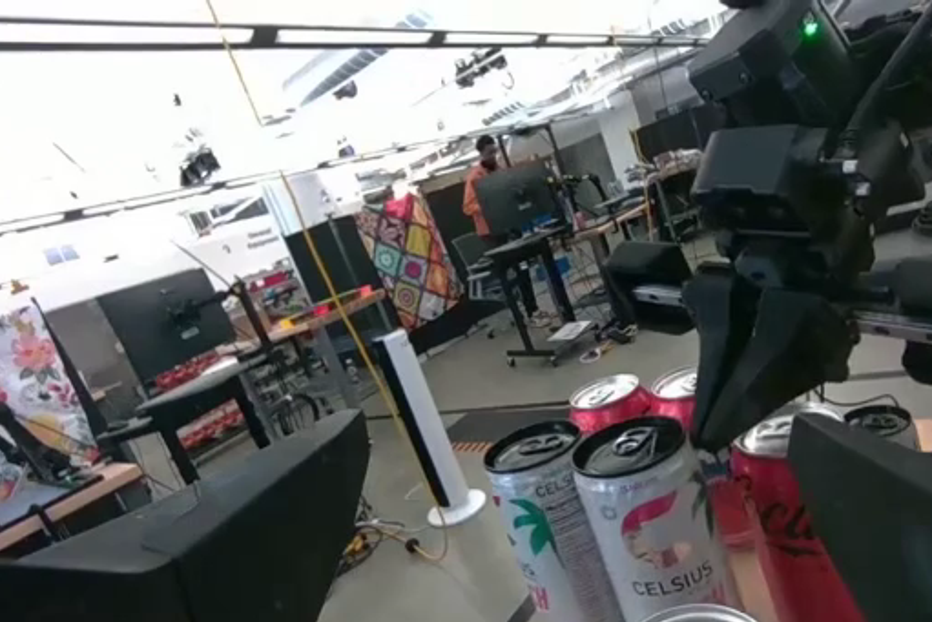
Cutting away the image from the top down, is the Coca-Cola can located at [673, 389] gone before the silver can located at [641, 484]?
yes
Consider two claims. First: the red can located at [613, 400] is farther from the lens than the silver can located at [641, 484]. Second: the silver can located at [641, 484] is farther from the lens than the red can located at [613, 400]. Which one is correct, the first claim or the second claim?
the first claim
